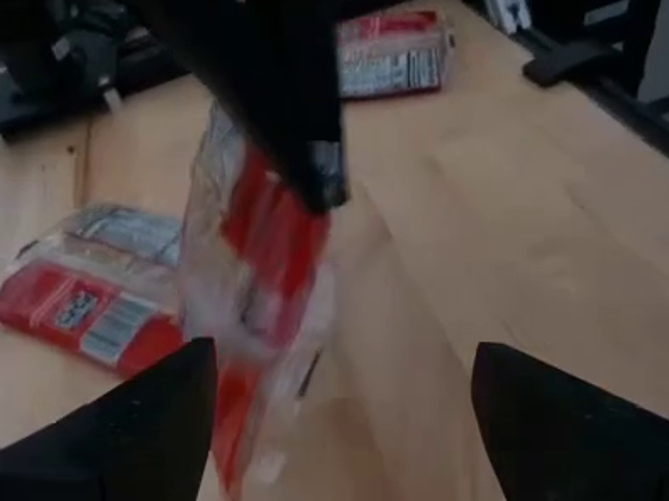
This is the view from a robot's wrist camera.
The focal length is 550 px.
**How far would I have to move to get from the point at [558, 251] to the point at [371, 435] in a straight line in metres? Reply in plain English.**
Somewhere around 0.128 m.

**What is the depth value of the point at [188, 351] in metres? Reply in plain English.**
Maybe 0.096 m.

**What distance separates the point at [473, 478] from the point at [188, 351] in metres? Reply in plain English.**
Straight line: 0.146 m.

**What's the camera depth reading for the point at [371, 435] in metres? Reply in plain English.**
0.219 m or so.

